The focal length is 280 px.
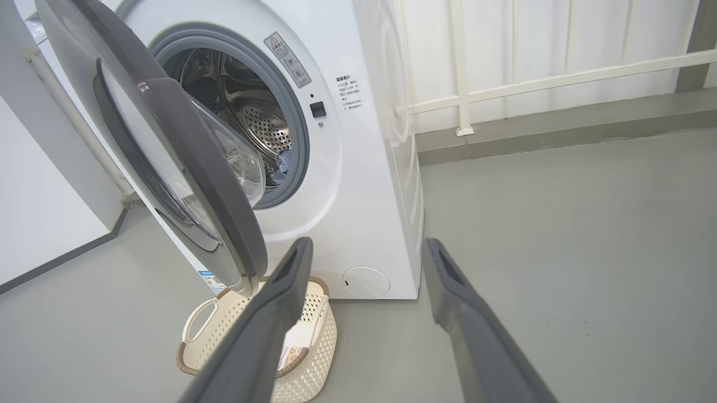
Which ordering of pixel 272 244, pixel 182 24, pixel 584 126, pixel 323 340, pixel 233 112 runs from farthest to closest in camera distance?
1. pixel 584 126
2. pixel 233 112
3. pixel 272 244
4. pixel 323 340
5. pixel 182 24

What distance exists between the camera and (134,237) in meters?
1.388

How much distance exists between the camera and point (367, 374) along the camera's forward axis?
0.495 metres

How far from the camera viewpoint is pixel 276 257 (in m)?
0.590

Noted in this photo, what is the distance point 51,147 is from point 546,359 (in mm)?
2037

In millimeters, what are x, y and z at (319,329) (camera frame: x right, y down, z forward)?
(-64, 215, 465)

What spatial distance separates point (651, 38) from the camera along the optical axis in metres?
0.863

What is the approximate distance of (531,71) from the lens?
0.997 m

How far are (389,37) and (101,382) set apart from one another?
40.27 inches

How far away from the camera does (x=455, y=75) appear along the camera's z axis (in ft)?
3.415

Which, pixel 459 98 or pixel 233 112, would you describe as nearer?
pixel 233 112

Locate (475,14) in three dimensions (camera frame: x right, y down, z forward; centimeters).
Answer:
(40.5, -64.4, 92.9)

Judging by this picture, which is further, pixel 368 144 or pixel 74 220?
pixel 74 220

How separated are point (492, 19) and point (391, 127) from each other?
31.48 inches

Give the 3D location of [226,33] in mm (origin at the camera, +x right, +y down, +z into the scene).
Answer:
(-186, -239, 386)

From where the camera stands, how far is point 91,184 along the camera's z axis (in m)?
1.431

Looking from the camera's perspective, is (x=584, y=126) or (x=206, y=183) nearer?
(x=206, y=183)

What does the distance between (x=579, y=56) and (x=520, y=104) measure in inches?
9.32

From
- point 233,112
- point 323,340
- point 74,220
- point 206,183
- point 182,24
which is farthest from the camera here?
point 74,220

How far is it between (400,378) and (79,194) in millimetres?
1730

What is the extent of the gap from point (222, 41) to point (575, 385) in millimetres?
722

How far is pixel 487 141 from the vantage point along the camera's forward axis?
1075 mm

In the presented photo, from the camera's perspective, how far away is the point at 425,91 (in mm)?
1093
